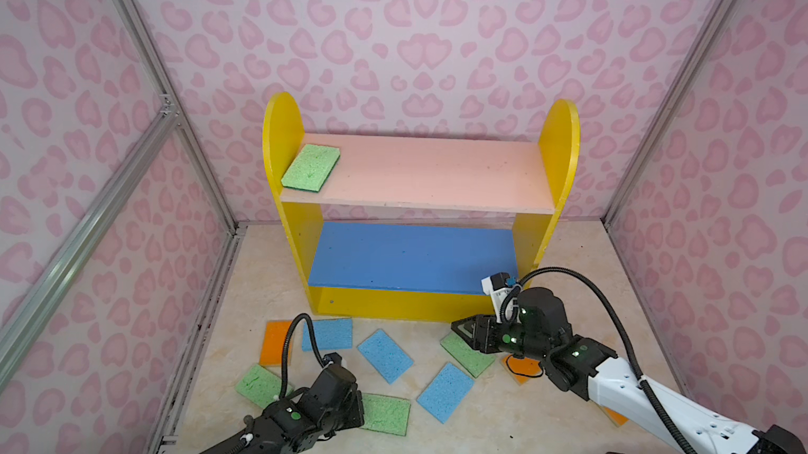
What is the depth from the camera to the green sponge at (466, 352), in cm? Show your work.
True size ≈ 12.0 cm
Edges: (446, 334), (486, 369)
Size in pixels = √((486 - 446)² + (369 - 334)²) = 53 px
Focal length ≈ 400 px
Distance from the camera = focal length × true size / size in pixels = 400 × 12.0 / 53 = 90.6 cm
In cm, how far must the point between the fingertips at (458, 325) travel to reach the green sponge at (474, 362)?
16.5
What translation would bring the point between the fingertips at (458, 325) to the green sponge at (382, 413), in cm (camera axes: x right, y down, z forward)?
-15.5, 19.6, 4.2
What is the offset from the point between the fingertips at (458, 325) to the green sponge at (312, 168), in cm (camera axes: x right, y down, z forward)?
-28.0, -30.3, -7.4
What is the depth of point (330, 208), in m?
1.235
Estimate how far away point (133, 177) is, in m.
0.787
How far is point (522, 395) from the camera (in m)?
0.886
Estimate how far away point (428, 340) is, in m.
0.972
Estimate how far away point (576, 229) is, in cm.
121.0
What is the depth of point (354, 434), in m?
0.838
